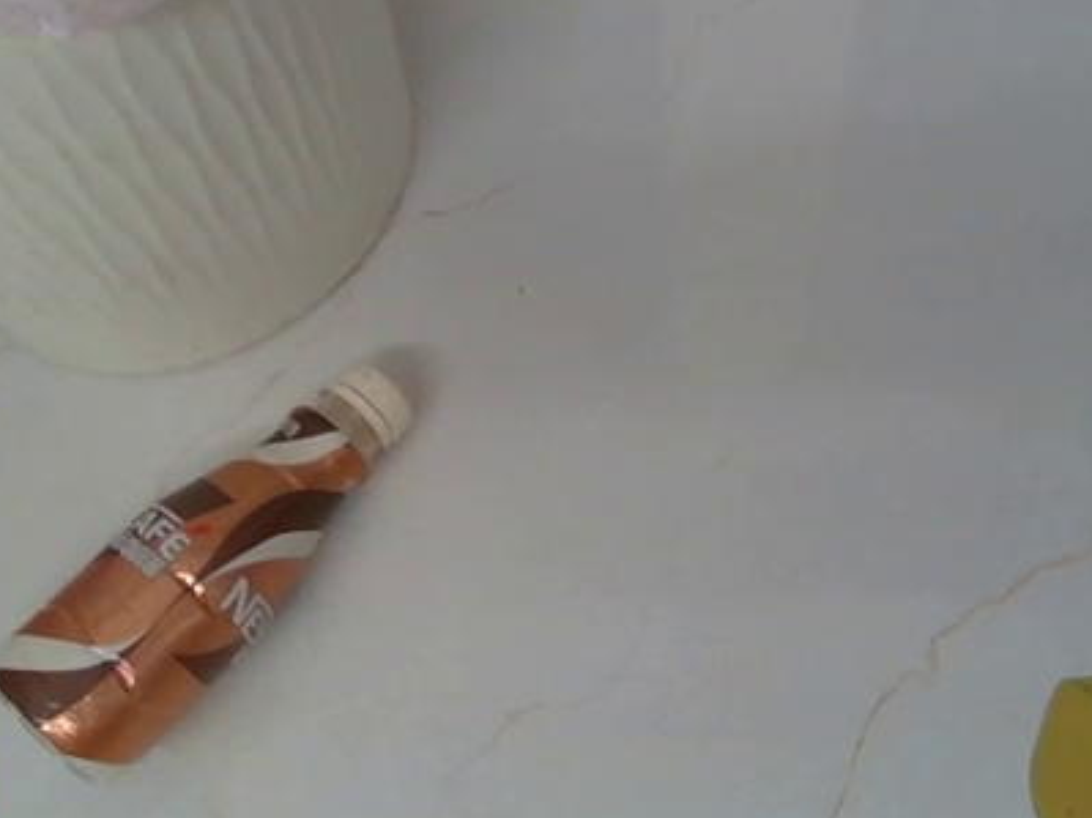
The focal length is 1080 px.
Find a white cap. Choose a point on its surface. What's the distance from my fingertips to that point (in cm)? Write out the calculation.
Where the fingertips would meet: at (502, 726), depth ≈ 9.4 cm
White cap: at (368, 389), depth ≈ 39.3 cm
Ahead = object depth − fingertip depth = 39.3 − 9.4 = 29.9 cm
Right of the fingertips ≈ -4.5 cm
Down from the fingertips ≈ -1.6 cm
Total distance = √(ahead² + right² + down²) = √(29.9² + (-4.5)² + (-1.6)²) = 30.3 cm
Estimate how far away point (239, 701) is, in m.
0.377
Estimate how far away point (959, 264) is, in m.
0.412
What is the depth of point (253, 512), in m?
0.360
